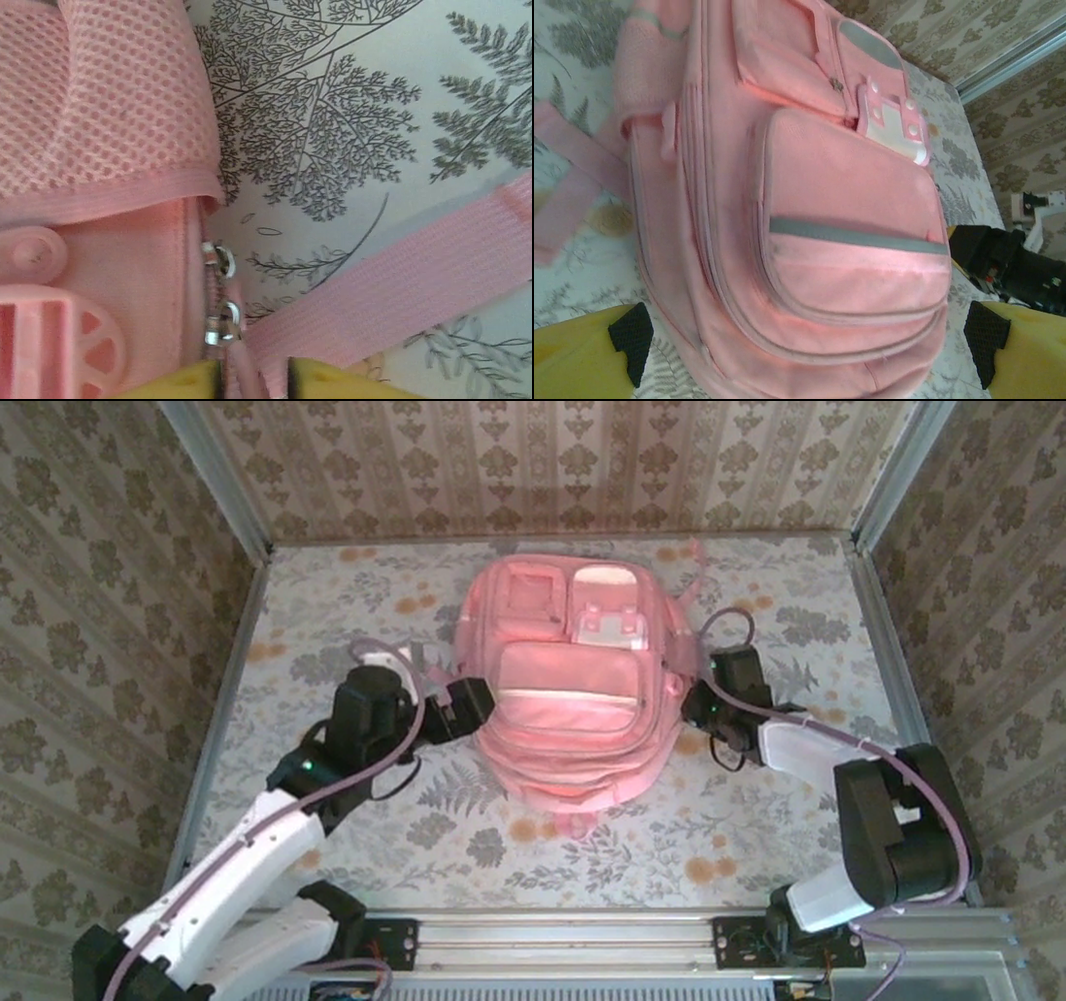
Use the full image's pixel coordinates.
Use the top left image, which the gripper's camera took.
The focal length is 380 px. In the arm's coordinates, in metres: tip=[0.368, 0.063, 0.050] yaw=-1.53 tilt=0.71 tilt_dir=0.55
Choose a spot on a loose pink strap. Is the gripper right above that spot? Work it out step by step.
Loose pink strap: at (403, 282)
Spot straight below the gripper: (265, 371)
Error right in the picture ≈ 0.035 m
Error up in the picture ≈ 0.023 m
Picture right, in the arm's axes = (cos(yaw), sin(yaw)) = (cos(-1.53), sin(-1.53)) = (0.041, -0.999)
Picture up, in the arm's axes = (-sin(yaw), cos(yaw)) = (0.999, 0.041)
Move = error right × picture right + error up × picture up = 0.035 × (0.041, -0.999) + 0.023 × (0.999, 0.041) = (0.024, -0.034) m
New position = tip + move = (0.368, 0.063) + (0.024, -0.034) = (0.392, 0.029) m
Length of the move = √(0.024² + (-0.034)²) = 0.042 m
Lined up (within 0.02 m)? 0.042 ≥ 0.02, so no
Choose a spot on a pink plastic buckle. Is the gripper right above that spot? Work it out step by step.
Pink plastic buckle: at (24, 359)
Spot straight below the gripper: (265, 371)
Error right in the picture ≈ -0.038 m
Error up in the picture ≈ 0.008 m
Picture right, in the arm's axes = (cos(yaw), sin(yaw)) = (cos(-1.53), sin(-1.53)) = (0.041, -0.999)
Picture up, in the arm's axes = (-sin(yaw), cos(yaw)) = (0.999, 0.041)
Move = error right × picture right + error up × picture up = -0.038 × (0.041, -0.999) + 0.008 × (0.999, 0.041) = (0.006, 0.038) m
New position = tip + move = (0.368, 0.063) + (0.006, 0.038) = (0.374, 0.101) m
Length of the move = √(0.006² + 0.038²) = 0.038 m
Lined up (within 0.02 m)? 0.038 ≥ 0.02, so no
